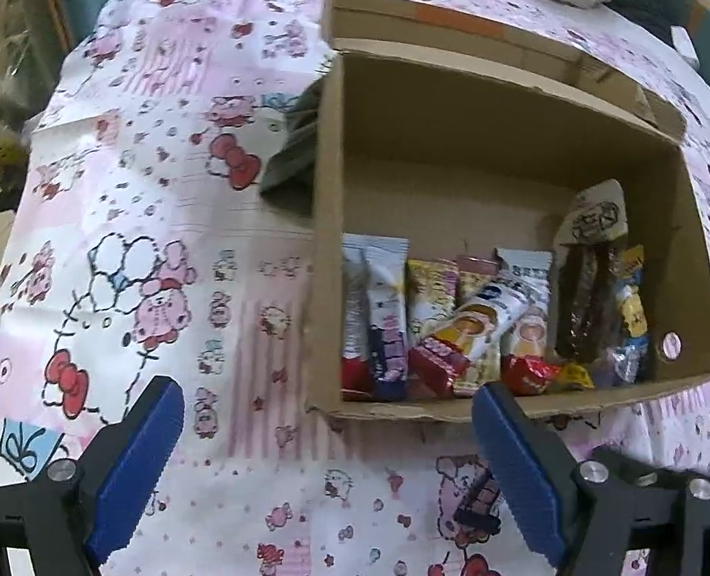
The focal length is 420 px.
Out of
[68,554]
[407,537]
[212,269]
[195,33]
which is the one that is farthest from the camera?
[195,33]

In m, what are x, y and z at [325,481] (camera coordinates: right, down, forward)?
(-0.016, 0.113, 0.228)

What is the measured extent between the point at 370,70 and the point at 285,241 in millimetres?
137

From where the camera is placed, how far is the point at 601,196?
10.98 inches

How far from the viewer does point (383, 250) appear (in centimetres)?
25.8

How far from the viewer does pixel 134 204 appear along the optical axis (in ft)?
0.939

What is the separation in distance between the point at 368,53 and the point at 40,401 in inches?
11.36

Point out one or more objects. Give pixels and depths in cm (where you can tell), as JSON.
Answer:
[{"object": "pink cartoon bedsheet", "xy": [186, 174], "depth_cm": 30.7}, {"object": "open cardboard box", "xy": [327, 243]}, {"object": "dark cloth", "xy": [290, 148], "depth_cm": 29.7}]

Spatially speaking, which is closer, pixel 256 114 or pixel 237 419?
pixel 237 419

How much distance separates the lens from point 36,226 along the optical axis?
10.79 inches

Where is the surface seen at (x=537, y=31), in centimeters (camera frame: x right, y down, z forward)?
(32.7, -44.1, 58.7)

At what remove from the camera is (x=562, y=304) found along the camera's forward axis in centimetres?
28.5

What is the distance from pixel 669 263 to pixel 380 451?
0.268 metres

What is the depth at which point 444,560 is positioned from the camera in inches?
8.50

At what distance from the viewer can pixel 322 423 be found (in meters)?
0.245

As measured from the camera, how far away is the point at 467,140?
0.279 m

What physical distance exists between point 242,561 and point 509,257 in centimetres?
26.9

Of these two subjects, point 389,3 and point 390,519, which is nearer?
point 390,519
